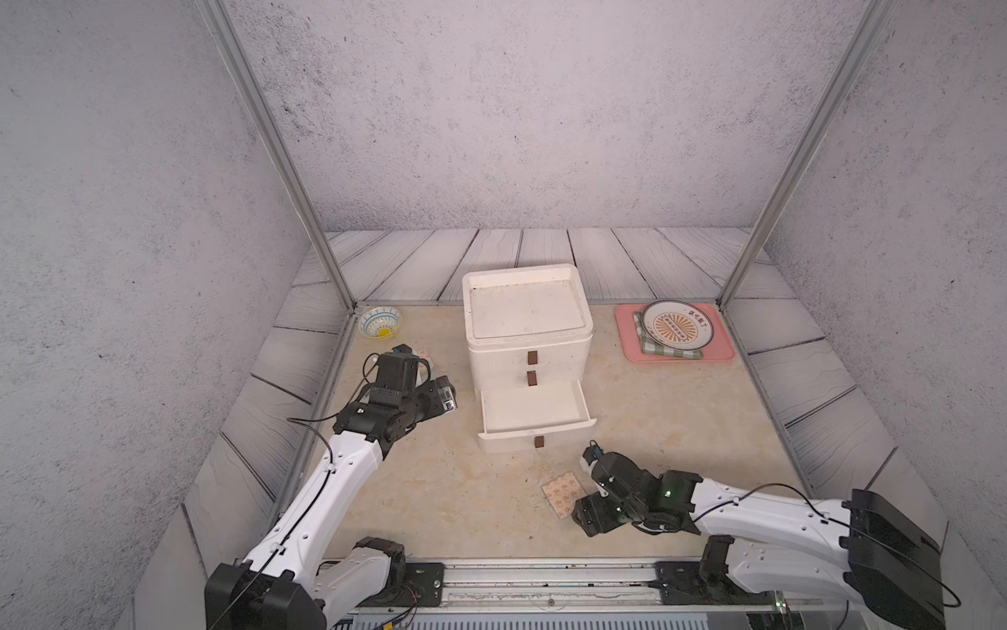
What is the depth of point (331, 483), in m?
0.474
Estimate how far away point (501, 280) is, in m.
0.950
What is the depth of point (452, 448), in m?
0.929
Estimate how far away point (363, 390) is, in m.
0.616
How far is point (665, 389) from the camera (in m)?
1.042
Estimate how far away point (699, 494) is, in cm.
57.3
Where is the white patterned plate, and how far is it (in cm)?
(674, 324), 116.0 cm
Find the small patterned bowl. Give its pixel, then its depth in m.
(380, 322), 1.172 m
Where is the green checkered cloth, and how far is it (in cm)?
(648, 344), 110.5 cm
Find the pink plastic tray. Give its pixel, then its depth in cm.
(628, 340), 113.2 cm
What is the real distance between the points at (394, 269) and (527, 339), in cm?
56.8
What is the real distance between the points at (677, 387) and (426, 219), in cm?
79.9
